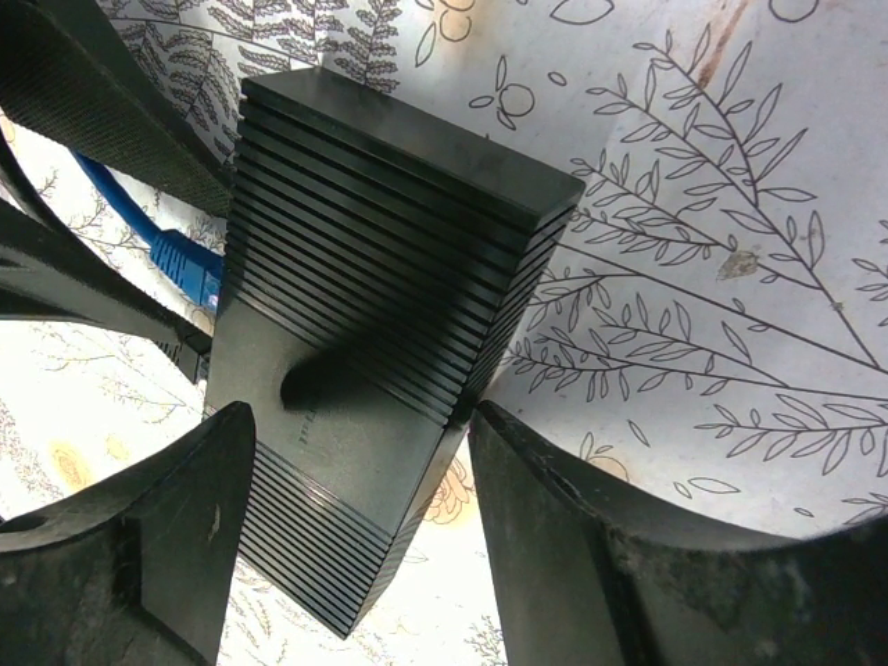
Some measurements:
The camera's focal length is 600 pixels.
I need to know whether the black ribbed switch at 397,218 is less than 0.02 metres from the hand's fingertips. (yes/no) no
